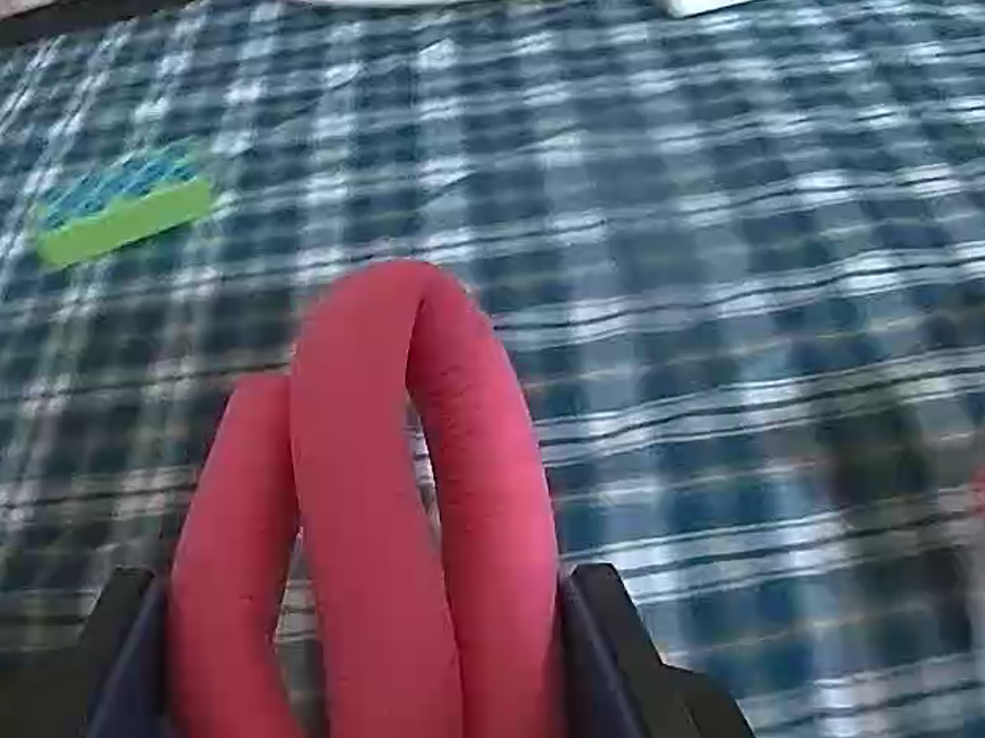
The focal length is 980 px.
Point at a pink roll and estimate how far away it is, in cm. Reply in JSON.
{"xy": [440, 655], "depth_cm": 10.2}
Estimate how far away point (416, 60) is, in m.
0.37
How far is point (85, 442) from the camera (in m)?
0.25
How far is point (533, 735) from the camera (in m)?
0.10
